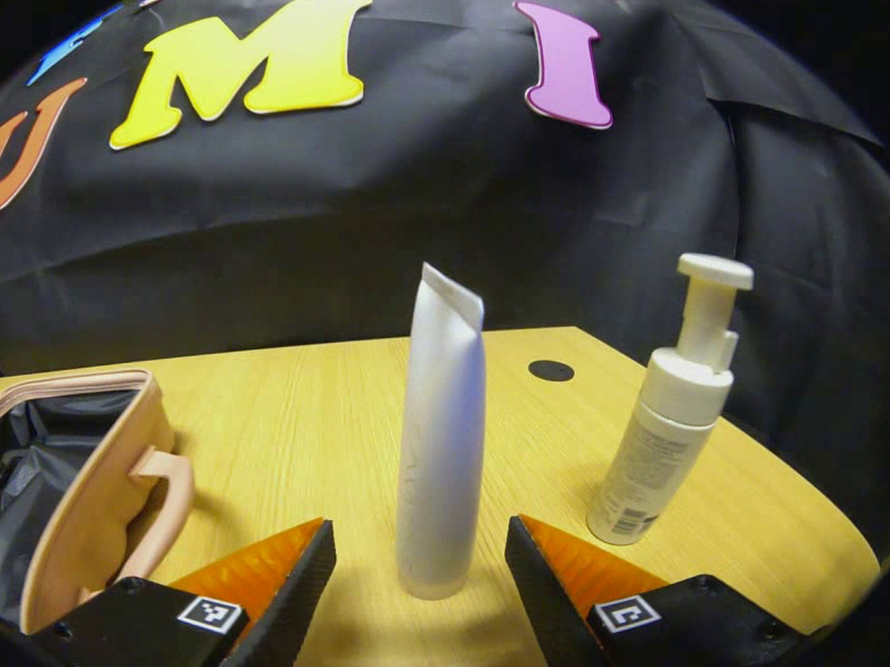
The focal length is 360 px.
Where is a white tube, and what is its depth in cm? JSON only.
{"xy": [439, 478], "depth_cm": 11.4}
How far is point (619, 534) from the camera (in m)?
0.18
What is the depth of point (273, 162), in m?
0.32
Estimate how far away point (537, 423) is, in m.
0.30
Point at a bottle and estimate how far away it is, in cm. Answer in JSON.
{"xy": [687, 372], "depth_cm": 13.0}
